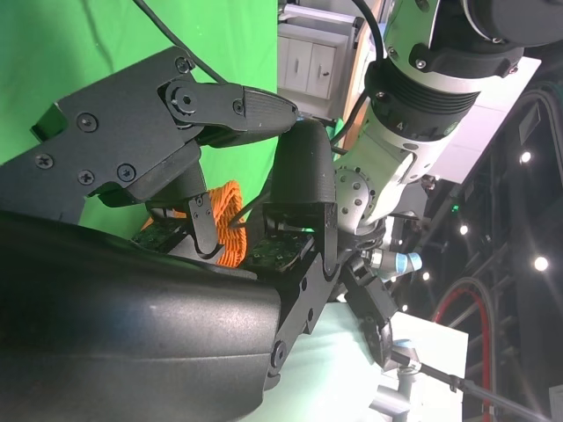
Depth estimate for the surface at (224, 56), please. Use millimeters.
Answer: 475 mm.
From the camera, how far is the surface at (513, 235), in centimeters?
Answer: The camera is 415.0 cm from the surface at (513, 235).
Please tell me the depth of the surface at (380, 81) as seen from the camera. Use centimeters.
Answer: About 23.9 cm.
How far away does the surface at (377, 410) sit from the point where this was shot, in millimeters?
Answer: That's 1532 mm.
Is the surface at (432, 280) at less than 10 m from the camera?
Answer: yep
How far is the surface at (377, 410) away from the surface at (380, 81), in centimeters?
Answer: Somewhere around 167.1 cm.
